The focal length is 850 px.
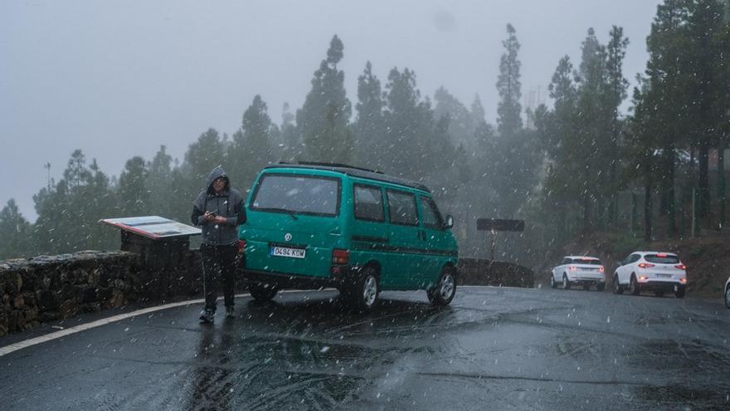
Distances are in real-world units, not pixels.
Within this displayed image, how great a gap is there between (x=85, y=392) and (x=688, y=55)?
39.3 m

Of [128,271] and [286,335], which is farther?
[128,271]

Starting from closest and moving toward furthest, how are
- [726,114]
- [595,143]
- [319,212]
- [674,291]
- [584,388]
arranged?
[584,388], [319,212], [674,291], [726,114], [595,143]

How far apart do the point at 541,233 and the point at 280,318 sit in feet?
235

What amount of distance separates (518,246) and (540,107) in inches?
520

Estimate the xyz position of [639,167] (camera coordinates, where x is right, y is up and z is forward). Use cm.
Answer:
(1372, 190, 4241)

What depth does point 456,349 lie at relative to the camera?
824cm

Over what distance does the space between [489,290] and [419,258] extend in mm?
6996

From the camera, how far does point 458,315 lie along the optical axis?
1156 cm

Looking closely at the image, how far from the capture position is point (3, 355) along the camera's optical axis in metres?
7.11

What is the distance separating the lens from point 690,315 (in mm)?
13648

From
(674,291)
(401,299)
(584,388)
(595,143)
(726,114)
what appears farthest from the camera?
(595,143)

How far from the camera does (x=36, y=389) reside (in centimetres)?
579

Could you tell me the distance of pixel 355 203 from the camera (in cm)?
1097

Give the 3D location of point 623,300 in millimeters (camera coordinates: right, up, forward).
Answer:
(5498, -2012, 18078)

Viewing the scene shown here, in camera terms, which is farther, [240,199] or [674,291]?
[674,291]

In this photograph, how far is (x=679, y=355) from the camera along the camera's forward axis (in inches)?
332

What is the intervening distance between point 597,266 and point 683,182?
19.2m

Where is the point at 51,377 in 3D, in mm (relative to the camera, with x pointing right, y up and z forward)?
(-2292, -1257, 6219)

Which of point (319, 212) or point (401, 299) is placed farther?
point (401, 299)

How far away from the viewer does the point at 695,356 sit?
8.42 meters

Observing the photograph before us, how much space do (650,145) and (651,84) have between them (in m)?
3.37

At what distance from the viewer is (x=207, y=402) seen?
5.46m
